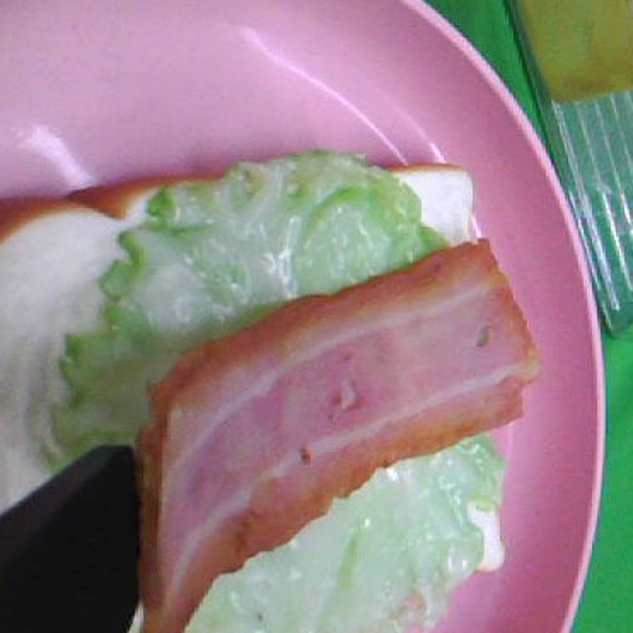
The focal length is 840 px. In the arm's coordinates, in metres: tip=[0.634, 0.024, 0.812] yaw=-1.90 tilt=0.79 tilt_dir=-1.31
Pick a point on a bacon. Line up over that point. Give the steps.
Bacon: pixel (280, 412)
Spot straight below the gripper: (212, 449)
Offset right in the image ~ 0.009 m
Offset up in the image ~ 0.007 m
Image right, in the arm's axes = (cos(yaw), sin(yaw)) = (cos(-1.90), sin(-1.90)) = (-0.323, -0.946)
Image up, in the arm's axes = (-sin(yaw), cos(yaw)) = (0.946, -0.323)
Move = offset right * image right + offset up * image up = 0.009 * (-0.323, -0.946) + 0.007 * (0.946, -0.323) = (0.004, -0.011) m
Goal = tip + move = (0.634, 0.024) + (0.004, -0.011) = (0.638, 0.013) m
Length of the move = sqrt(0.004**2 + (-0.011)**2) = 0.012 m
Lined up before moving (within 0.02 m)? 0.012 < 0.02, so yes
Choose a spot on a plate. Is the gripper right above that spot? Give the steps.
Plate: pixel (98, 52)
Spot straight below the gripper: (212, 449)
Offset right in the image ~ -0.018 m
Offset up in the image ~ 0.077 m
Image right, in the arm's axes = (cos(yaw), sin(yaw)) = (cos(-1.90), sin(-1.90)) = (-0.323, -0.946)
Image up, in the arm's axes = (-sin(yaw), cos(yaw)) = (0.946, -0.323)
Move = offset right * image right + offset up * image up = -0.018 * (-0.323, -0.946) + 0.077 * (0.946, -0.323) = (0.079, -0.008) m
Goal = tip + move = (0.634, 0.024) + (0.079, -0.008) = (0.713, 0.016) m
Length of the move = sqrt(0.079**2 + (-0.008)**2) = 0.079 m
Lined up (within 0.02 m)? 0.079 >= 0.02, so no
